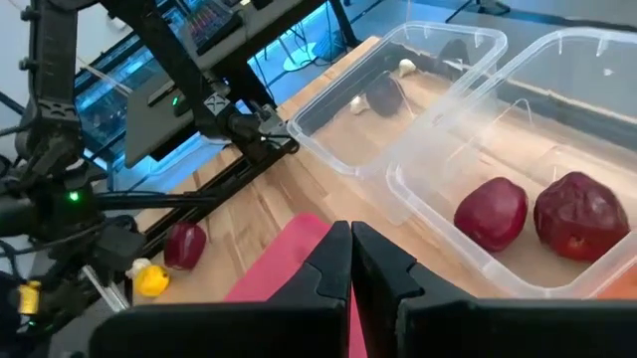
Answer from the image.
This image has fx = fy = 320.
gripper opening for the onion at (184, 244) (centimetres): 6
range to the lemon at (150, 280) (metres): 0.58
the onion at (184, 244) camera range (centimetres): 57
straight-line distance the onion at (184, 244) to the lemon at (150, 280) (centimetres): 10
